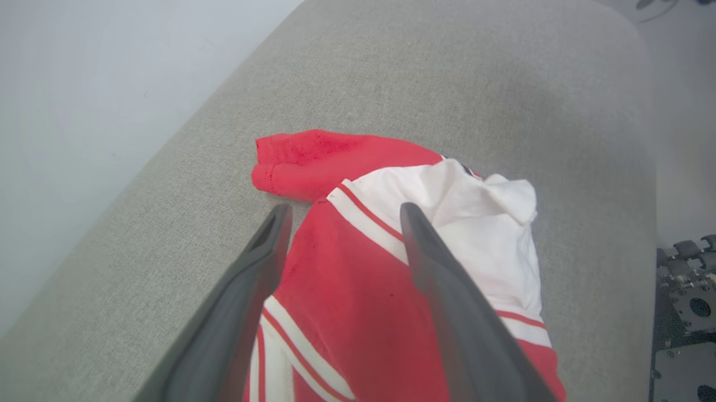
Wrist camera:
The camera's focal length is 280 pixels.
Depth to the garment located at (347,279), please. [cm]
13.9 cm.

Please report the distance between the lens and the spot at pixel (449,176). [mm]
145 mm.

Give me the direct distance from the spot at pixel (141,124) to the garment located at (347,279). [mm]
521 mm.

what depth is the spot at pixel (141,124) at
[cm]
46.8 cm.

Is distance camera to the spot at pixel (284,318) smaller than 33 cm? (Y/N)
Y.

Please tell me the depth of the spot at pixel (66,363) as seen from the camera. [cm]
21.1 cm.

